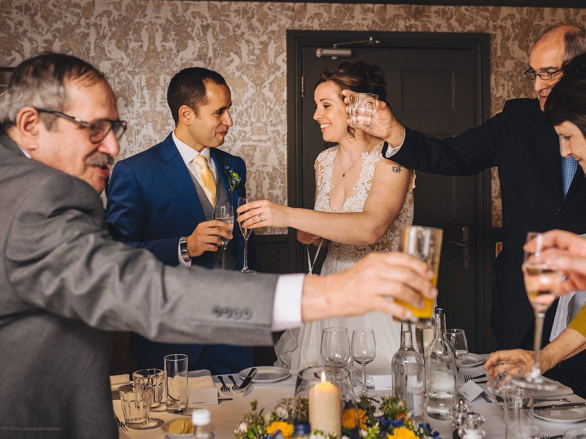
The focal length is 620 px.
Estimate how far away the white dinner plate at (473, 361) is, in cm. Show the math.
Edges: (457, 365), (486, 359)
True size: about 11.1 cm
Size in the image = sqrt((486 - 457)^2 + (365 - 359)^2) = 30 px
Depth = focal length * true size / size in the image = 620 * 11.1 / 30 = 229.4 cm
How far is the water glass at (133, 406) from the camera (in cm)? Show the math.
Edges: (132, 381), (132, 426)
True size: about 12.4 cm
Size in the image = 426 - 381 = 45 px
Depth = focal length * true size / size in the image = 620 * 12.4 / 45 = 170.8 cm
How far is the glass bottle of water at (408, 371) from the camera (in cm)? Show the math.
Edges: (410, 323), (410, 413)
True size: about 26.0 cm
Size in the image = 413 - 323 = 90 px
Depth = focal length * true size / size in the image = 620 * 26.0 / 90 = 179.1 cm
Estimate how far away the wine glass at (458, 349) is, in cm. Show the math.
Edges: (448, 329), (460, 364)
True size: about 12.3 cm
Size in the image = sqrt((460 - 448)^2 + (364 - 329)^2) = 37 px
Depth = focal length * true size / size in the image = 620 * 12.3 / 37 = 206.1 cm
